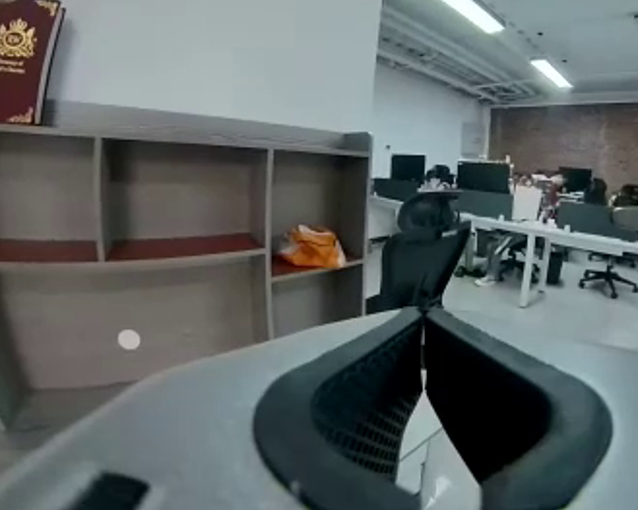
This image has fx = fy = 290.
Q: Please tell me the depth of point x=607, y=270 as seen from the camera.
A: Estimated at 2.29 metres.
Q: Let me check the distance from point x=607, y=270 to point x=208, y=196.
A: Looks like 3.72 metres.
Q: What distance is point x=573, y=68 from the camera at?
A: It's roughly 2.50 metres from the lens.
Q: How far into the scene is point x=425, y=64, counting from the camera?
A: Estimated at 3.36 metres.
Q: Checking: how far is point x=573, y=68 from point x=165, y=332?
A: The distance is about 5.02 metres.
